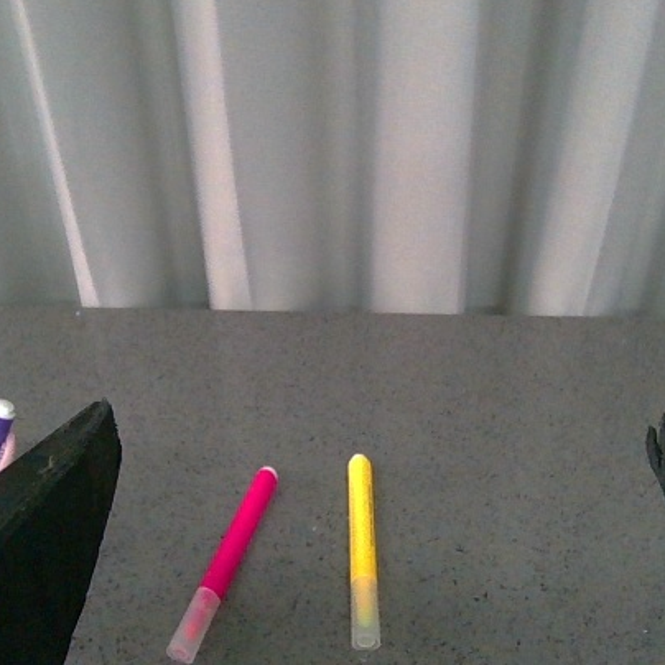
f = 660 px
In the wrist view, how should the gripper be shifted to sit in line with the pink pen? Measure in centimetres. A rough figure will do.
Left 7 cm, down 27 cm.
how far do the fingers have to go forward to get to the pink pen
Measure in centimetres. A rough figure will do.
17 cm.
